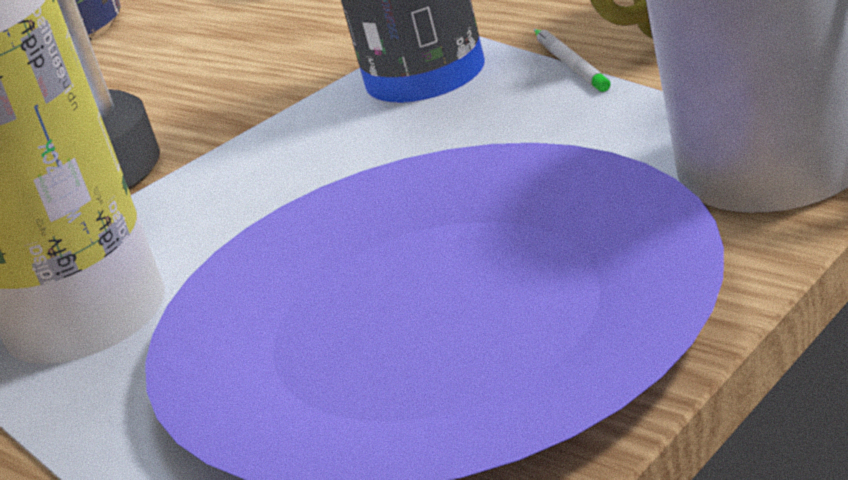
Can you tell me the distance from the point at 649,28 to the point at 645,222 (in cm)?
20.1

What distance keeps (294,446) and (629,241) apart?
6.52 inches

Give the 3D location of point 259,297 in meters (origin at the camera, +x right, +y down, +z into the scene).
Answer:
(-0.070, 0.025, 0.694)

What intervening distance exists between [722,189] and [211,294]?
8.74 inches

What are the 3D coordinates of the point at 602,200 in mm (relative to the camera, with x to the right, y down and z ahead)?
(76, -17, 692)

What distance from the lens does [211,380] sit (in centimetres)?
64.5

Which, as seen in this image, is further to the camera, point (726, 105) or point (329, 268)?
point (329, 268)

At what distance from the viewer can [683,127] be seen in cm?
67.8

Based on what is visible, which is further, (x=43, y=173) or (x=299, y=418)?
(x=43, y=173)

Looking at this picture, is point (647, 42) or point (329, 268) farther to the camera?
point (647, 42)

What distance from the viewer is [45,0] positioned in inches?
25.59

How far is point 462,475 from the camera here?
0.55 meters

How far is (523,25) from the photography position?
2.929ft

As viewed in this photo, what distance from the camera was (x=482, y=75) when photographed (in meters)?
0.85

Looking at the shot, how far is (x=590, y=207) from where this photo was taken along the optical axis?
69.1cm

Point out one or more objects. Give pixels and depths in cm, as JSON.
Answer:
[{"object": "plate", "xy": [435, 315], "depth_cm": 66.0}]

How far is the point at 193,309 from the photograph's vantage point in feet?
2.26

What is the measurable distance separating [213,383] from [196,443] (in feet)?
0.14
